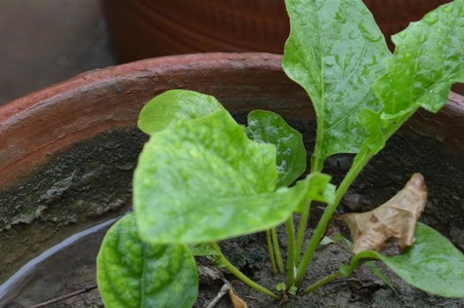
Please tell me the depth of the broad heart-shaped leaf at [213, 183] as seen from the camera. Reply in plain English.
About 40.5 cm from the camera.

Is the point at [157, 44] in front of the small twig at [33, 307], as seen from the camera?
no

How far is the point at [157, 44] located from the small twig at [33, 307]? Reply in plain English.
roughly 20.3 cm

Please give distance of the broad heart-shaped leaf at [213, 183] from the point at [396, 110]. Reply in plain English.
My estimate is 10.0 cm.

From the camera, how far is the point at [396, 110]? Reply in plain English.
It's about 46.5 cm away.

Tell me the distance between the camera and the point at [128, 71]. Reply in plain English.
About 52.3 cm from the camera.

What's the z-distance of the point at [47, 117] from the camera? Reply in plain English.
Roughly 51.2 cm.

